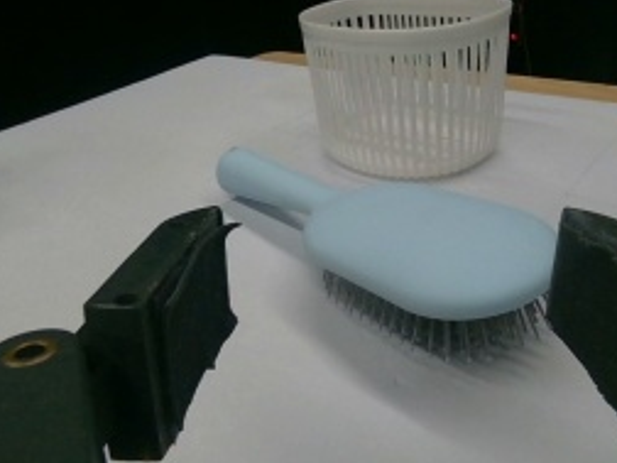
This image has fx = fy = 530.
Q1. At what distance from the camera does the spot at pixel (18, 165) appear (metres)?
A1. Depth: 0.454 m.

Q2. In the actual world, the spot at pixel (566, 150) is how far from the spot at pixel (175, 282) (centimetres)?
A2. roughly 32.1 cm

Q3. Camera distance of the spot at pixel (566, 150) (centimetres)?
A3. Estimated at 33.3 cm.

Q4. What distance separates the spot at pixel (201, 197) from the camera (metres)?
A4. Roughly 0.356 m.

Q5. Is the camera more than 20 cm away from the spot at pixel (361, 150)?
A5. yes

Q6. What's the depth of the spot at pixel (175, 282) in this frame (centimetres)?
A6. About 7.9 cm from the camera.

